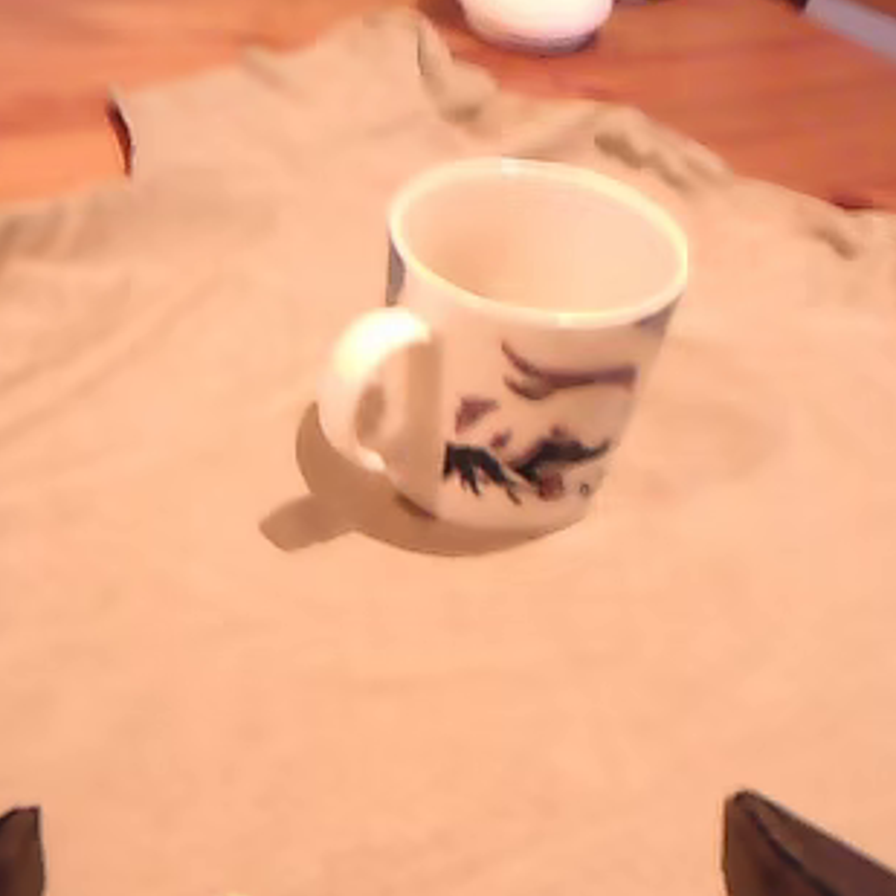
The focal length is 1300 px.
Report the depth value at the cup at <485, 392>. [millimetres] 344 mm
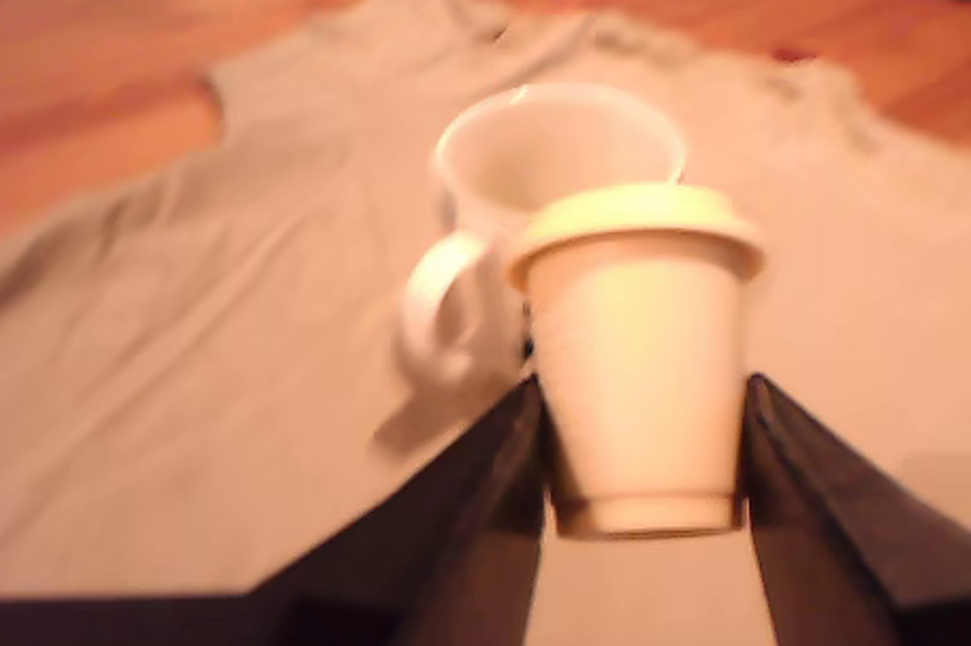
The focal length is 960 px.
Report the depth value at the cup at <630, 271>. [millimetres] 121 mm
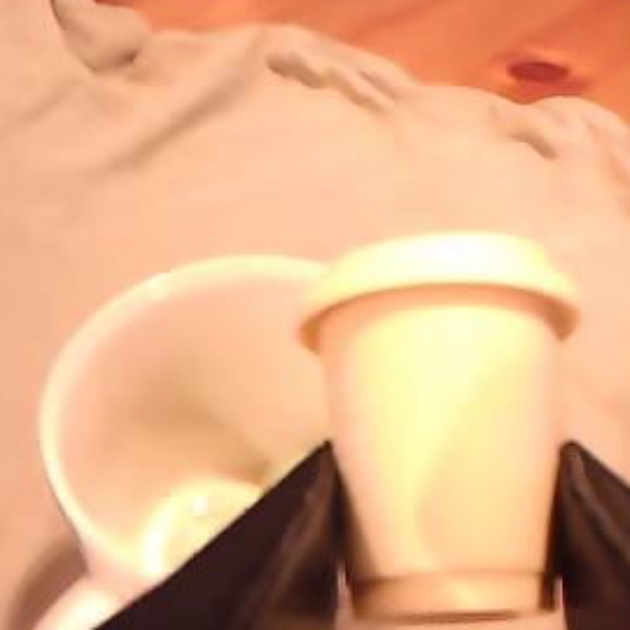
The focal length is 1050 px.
Report the depth value at the cup at <432, 330>. [millimetres] 117 mm
